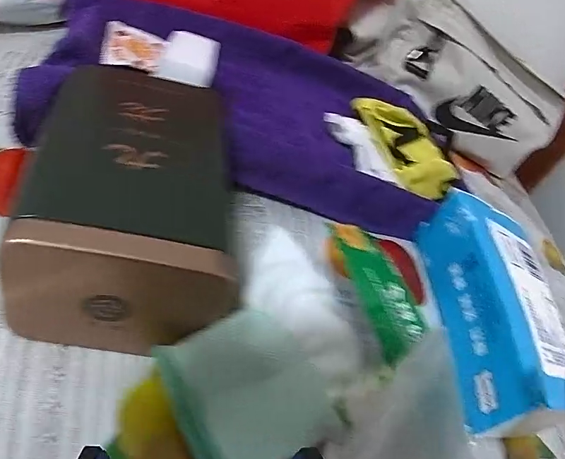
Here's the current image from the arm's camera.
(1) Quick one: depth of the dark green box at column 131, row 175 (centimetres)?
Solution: 14.7
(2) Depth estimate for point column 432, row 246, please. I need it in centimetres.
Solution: 30.3
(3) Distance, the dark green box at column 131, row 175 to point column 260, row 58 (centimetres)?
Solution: 29.9
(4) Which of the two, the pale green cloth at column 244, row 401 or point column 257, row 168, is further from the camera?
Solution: point column 257, row 168
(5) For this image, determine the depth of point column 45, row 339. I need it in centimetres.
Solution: 14.9
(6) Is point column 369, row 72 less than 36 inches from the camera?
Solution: yes
